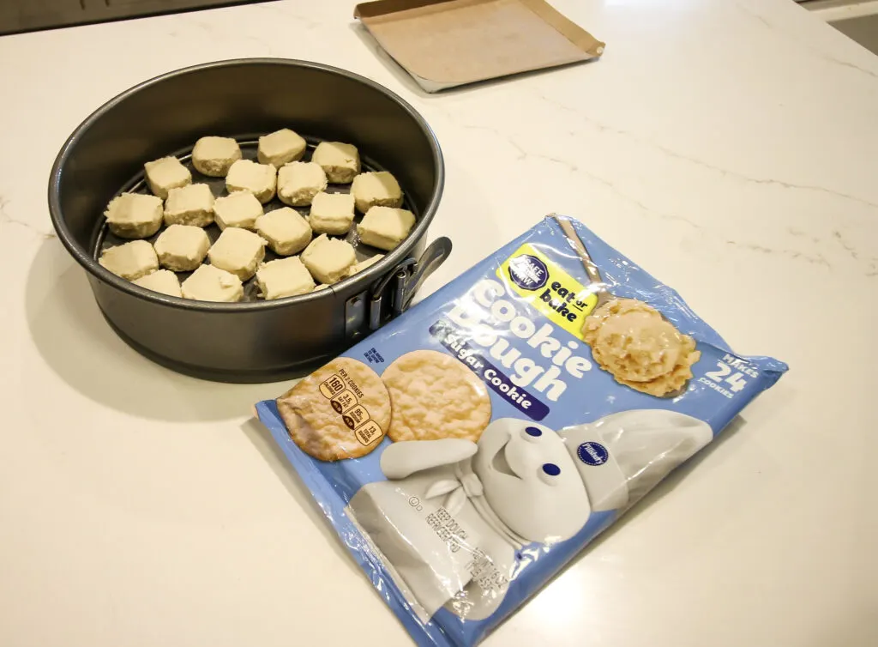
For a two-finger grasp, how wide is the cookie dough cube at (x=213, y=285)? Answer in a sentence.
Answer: The real width of the cookie dough cube at (x=213, y=285) is roughly 1.4 inches.
